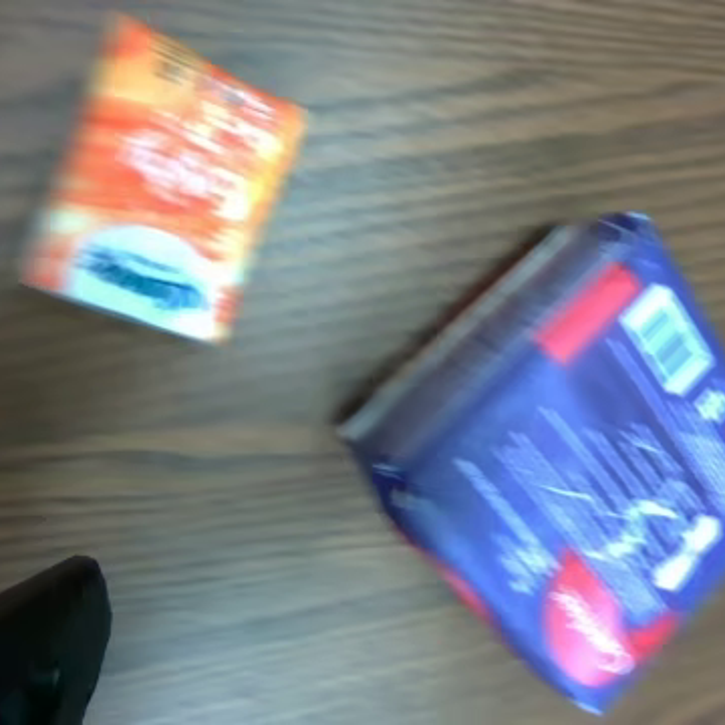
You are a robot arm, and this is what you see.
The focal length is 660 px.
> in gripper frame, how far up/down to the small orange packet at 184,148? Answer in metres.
Up: 0.047 metres.
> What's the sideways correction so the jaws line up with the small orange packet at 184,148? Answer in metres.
Left: 0.068 metres.
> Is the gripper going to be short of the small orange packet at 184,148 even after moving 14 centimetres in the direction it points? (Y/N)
N.
